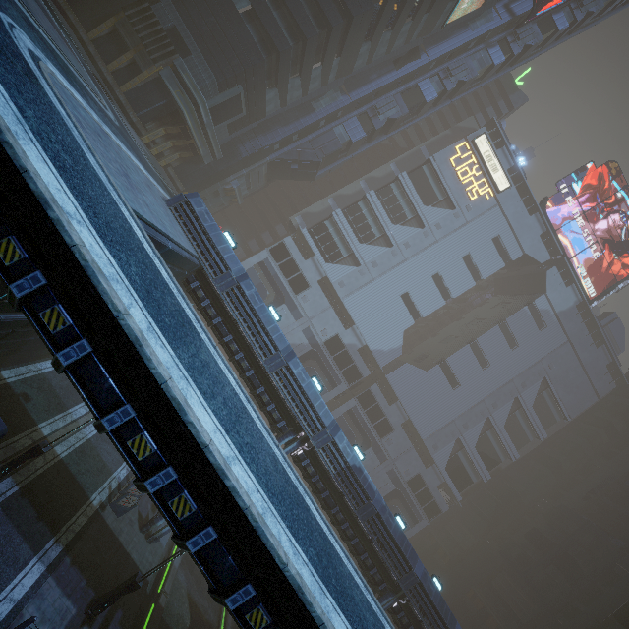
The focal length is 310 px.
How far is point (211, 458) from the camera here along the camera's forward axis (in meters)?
5.14

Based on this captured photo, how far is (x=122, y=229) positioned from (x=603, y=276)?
71057mm

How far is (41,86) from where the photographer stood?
800 centimetres

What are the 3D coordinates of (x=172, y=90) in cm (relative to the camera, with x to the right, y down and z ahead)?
(-1204, -1895, 2666)

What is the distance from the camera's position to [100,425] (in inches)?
218

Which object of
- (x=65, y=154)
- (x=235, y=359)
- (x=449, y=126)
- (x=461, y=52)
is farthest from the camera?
(x=449, y=126)

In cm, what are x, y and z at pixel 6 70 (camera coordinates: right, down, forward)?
(-615, -487, 627)

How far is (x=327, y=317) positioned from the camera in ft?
154

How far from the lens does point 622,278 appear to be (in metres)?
54.1

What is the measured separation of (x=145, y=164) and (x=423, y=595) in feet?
116

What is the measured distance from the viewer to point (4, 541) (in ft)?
42.4

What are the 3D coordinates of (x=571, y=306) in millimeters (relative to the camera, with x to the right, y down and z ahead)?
(43209, -1404, 52875)

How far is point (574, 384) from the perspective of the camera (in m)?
53.2

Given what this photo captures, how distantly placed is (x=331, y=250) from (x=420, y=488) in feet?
131

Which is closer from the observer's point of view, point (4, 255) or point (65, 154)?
point (4, 255)

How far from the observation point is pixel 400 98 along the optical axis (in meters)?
42.8

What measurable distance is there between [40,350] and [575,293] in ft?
228

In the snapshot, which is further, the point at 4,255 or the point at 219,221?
the point at 219,221

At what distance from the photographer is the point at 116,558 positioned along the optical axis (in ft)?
56.5

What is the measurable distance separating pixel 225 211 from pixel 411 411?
4795cm

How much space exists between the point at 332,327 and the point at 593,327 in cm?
4589

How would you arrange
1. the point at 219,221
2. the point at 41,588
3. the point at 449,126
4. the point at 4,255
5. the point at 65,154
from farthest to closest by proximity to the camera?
the point at 449,126
the point at 219,221
the point at 41,588
the point at 65,154
the point at 4,255
